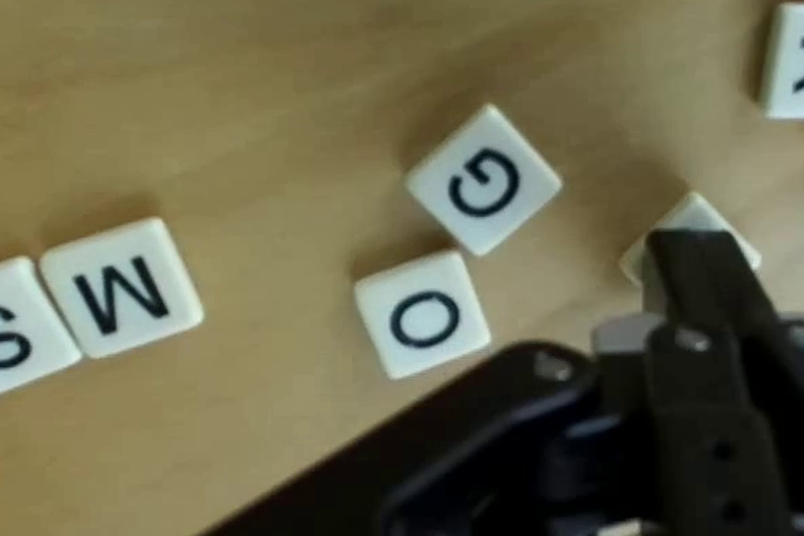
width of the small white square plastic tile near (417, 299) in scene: 0.7 inches
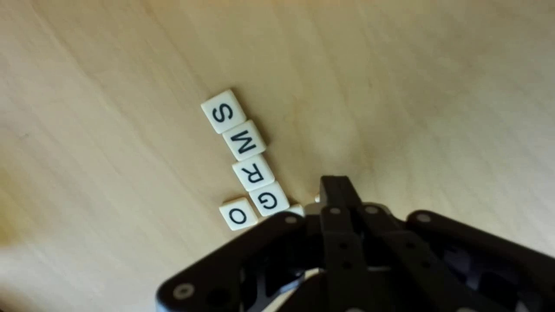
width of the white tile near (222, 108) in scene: 0.7 inches
